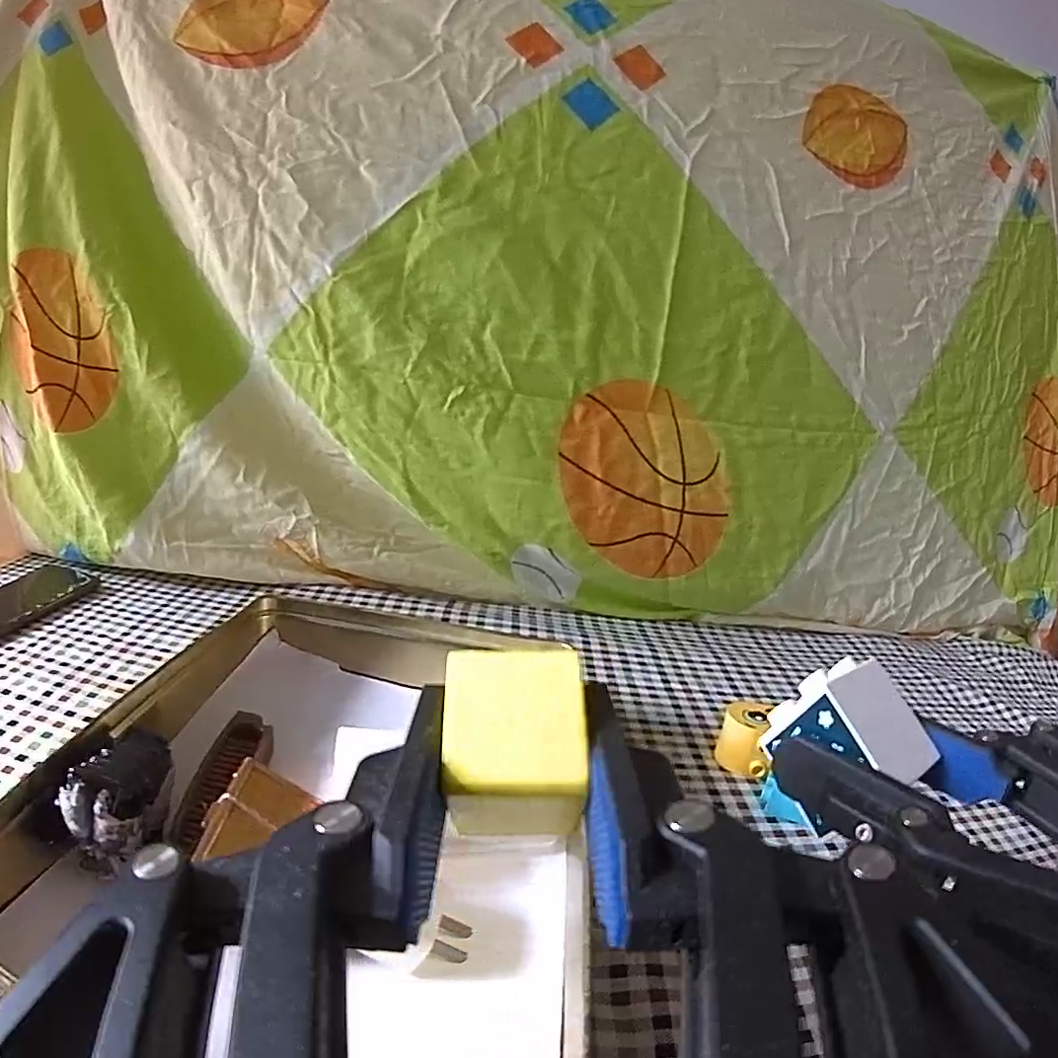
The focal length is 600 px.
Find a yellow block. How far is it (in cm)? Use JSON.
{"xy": [516, 755], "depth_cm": 9.5}
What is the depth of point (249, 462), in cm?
45.5
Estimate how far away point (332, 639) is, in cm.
35.8
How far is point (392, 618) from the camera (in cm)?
35.2
